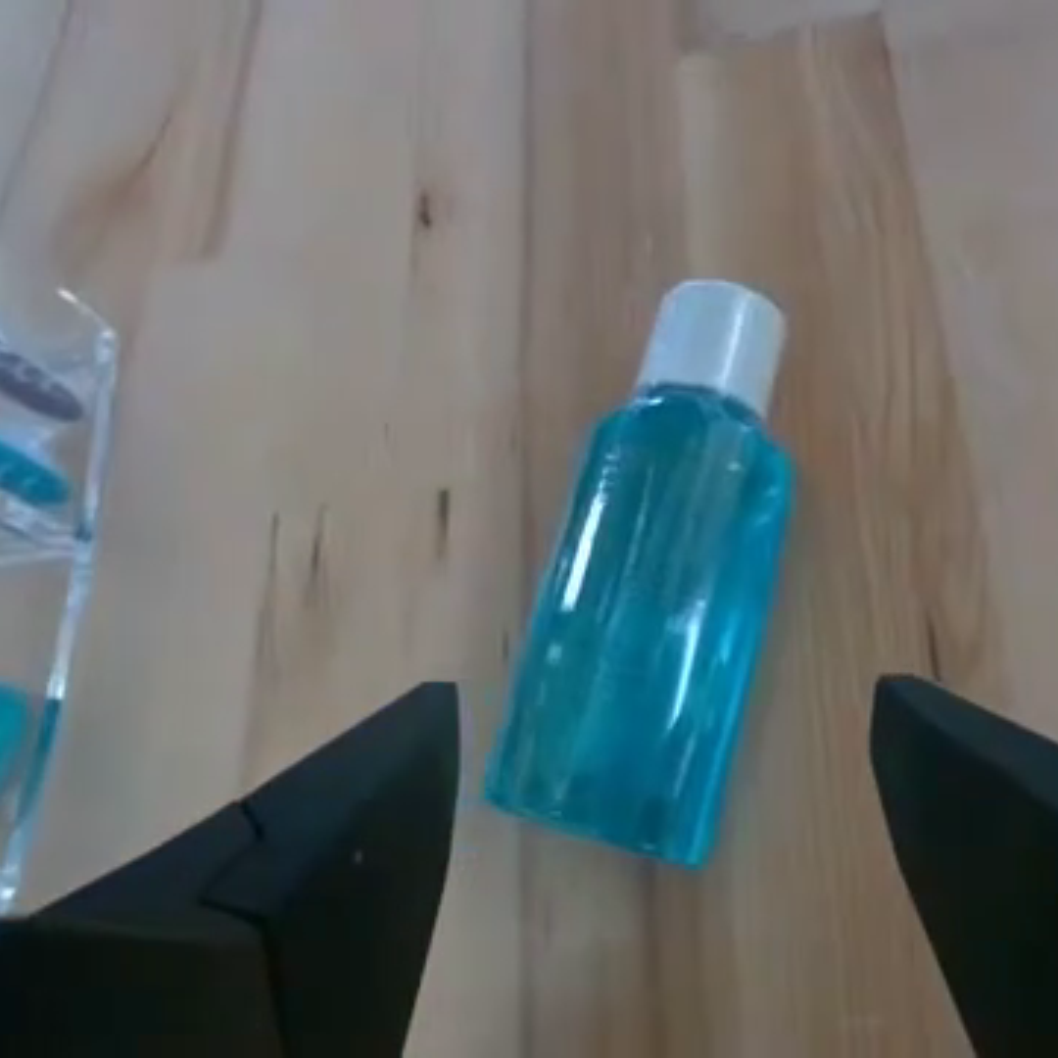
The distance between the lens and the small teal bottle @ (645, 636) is six inches.
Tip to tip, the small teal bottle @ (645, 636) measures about four inches.
